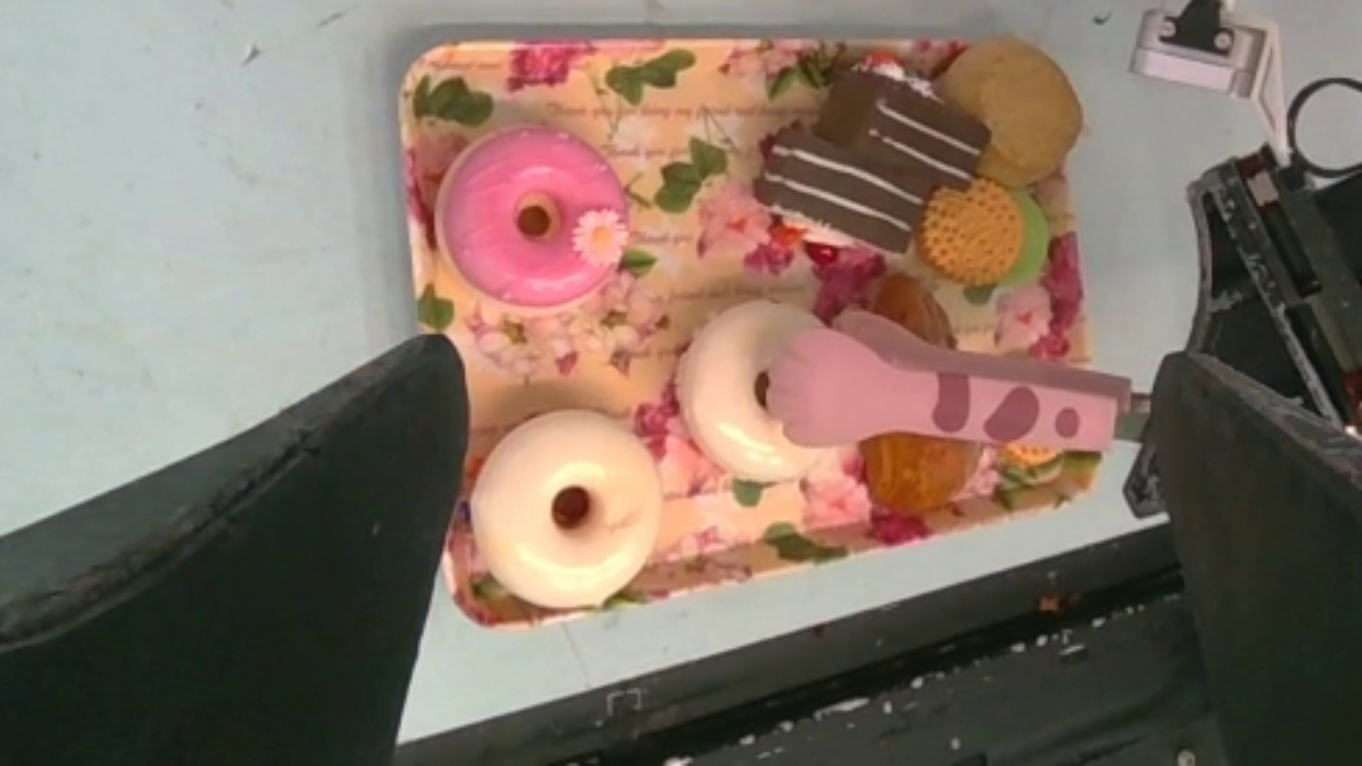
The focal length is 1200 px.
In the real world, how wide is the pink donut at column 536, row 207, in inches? Maybe 2.6 in.
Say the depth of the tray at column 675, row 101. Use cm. It's about 48.6 cm away.
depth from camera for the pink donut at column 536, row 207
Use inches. Roughly 17.4 in.
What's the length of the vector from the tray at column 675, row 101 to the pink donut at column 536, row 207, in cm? They're about 7.8 cm apart.
